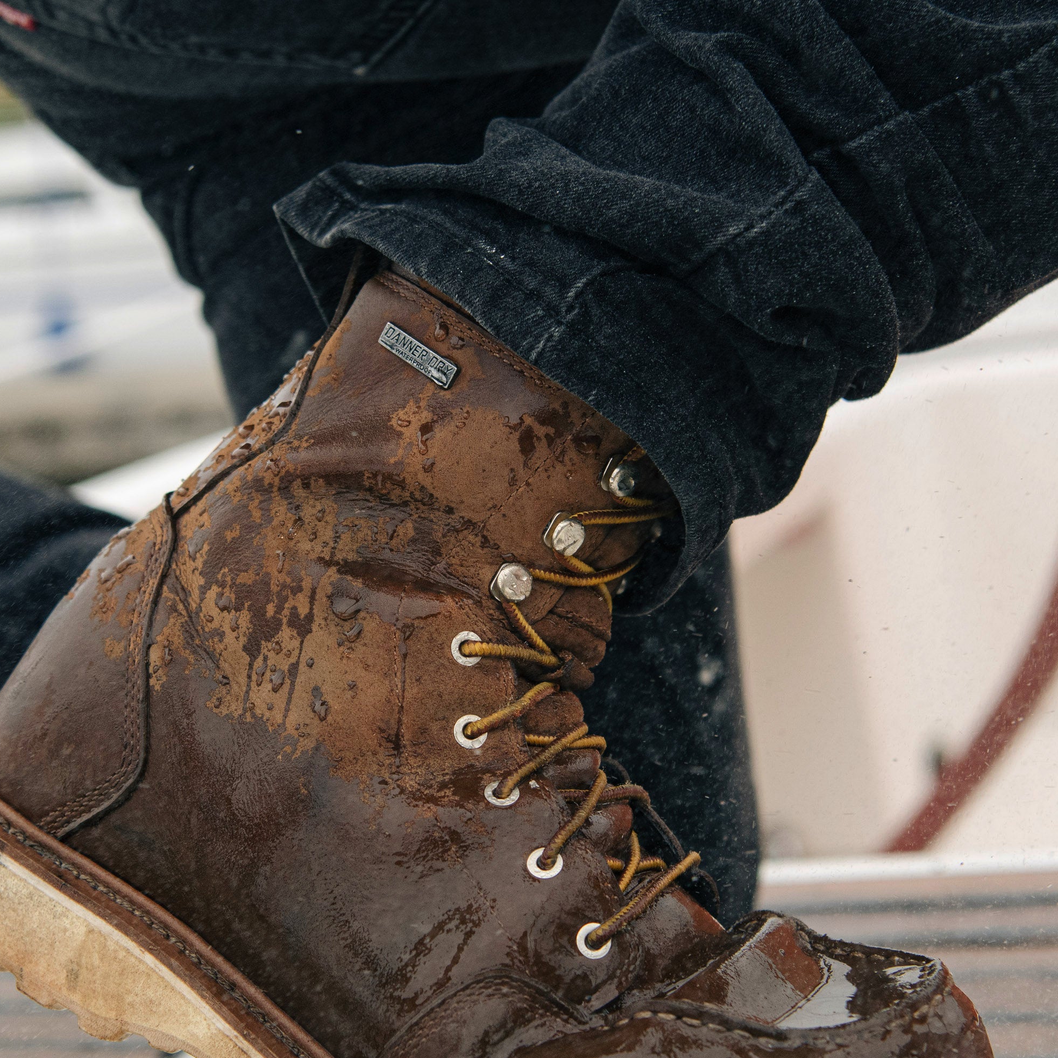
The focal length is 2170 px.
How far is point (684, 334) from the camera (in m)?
0.545
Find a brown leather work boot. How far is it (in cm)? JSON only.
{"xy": [446, 863], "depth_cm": 57.1}
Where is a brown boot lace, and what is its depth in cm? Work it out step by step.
Pixel: (576, 738)
Endpoints: (552, 520), (596, 956)
Span in the image = √((596 - 552)² + (956 - 520)²) = 438 px
Actual span ≈ 11.7 cm
Depth = focal length · actual span / span in the image = 2170 · 11.7 / 438 = 58.0 cm
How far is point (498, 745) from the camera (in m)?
0.583
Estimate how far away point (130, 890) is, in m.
0.614
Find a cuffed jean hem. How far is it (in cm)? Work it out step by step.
Pixel: (572, 346)
Endpoints: (320, 177), (785, 491)
Span in the image = √((785 - 320)² + (491 - 177)²) = 561 px
Actual span ≈ 14.2 cm
Depth = focal length · actual span / span in the image = 2170 · 14.2 / 561 = 54.9 cm
